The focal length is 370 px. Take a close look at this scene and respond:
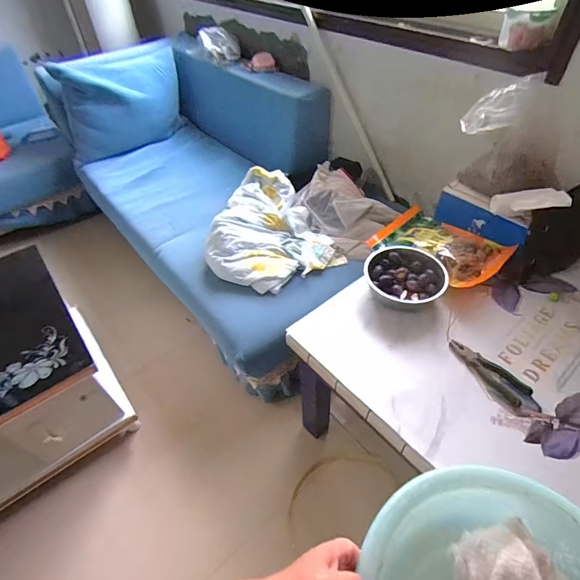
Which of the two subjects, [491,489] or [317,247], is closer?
[491,489]

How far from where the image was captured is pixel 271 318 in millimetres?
1271

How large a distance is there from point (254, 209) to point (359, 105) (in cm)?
67.2

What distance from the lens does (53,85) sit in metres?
1.910

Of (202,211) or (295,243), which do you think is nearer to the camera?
(295,243)

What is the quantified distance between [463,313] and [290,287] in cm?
56.2

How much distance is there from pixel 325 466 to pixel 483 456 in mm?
668

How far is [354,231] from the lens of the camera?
1.428 m

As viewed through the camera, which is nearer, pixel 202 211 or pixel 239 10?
pixel 202 211

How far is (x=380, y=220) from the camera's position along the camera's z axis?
4.650 feet

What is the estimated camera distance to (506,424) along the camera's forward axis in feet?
2.628

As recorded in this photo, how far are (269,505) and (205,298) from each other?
746 millimetres

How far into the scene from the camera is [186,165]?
76.15 inches

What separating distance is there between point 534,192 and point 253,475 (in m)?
1.287

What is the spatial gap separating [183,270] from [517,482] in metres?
1.231

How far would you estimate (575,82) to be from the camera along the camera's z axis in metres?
1.018

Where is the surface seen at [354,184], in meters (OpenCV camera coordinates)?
(0.262, -0.425, 1.505)

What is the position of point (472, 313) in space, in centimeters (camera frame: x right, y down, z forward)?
(49.6, 6.3, 101.3)

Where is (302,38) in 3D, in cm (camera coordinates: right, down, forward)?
(5.9, -113.6, 168.4)

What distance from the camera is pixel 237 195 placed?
1.483 m

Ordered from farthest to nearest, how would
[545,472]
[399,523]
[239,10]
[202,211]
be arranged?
[239,10], [202,211], [545,472], [399,523]

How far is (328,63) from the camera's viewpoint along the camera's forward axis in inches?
63.17

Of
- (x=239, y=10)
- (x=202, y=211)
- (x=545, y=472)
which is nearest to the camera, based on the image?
(x=545, y=472)
